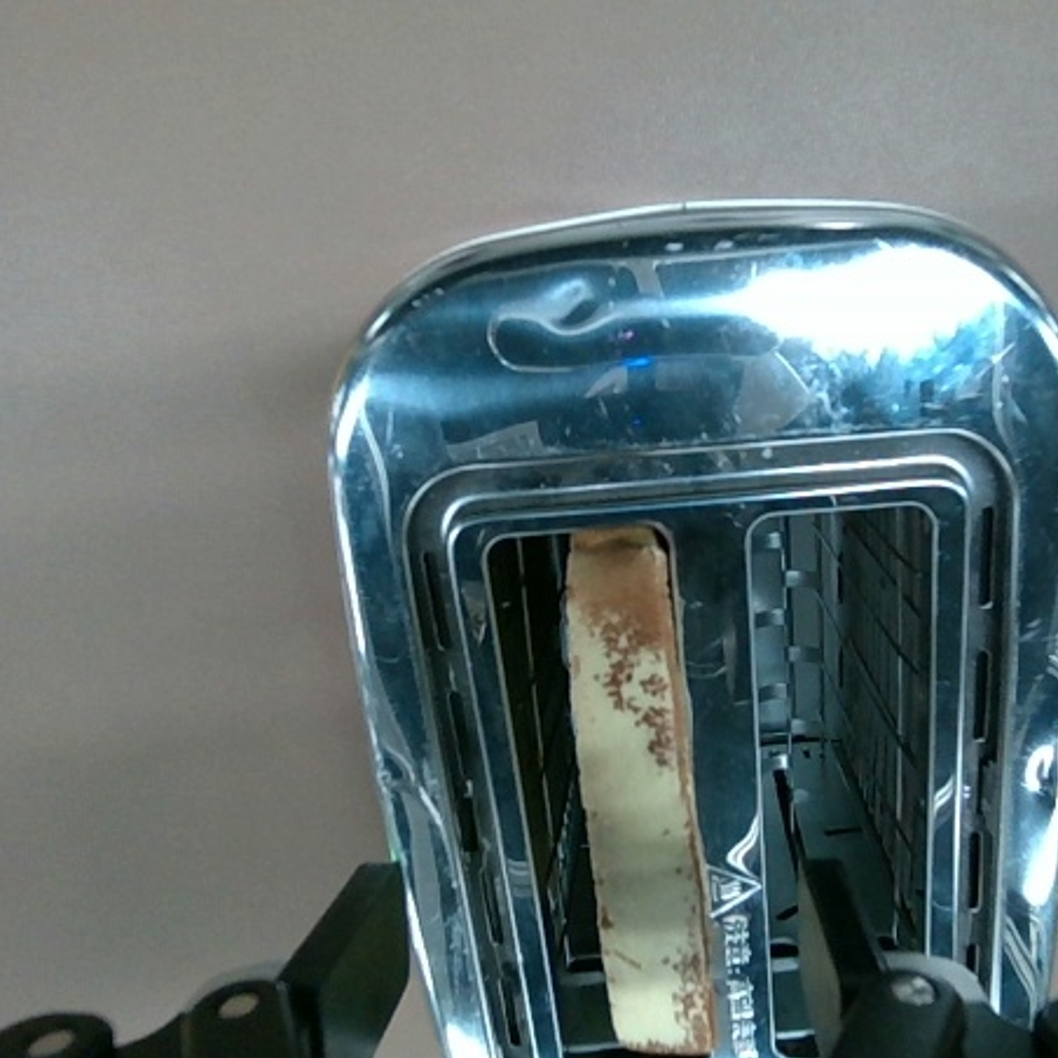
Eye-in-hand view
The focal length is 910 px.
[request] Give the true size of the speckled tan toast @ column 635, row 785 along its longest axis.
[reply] It's about 10.3 cm long.
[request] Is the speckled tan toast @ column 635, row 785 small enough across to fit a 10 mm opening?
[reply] nope
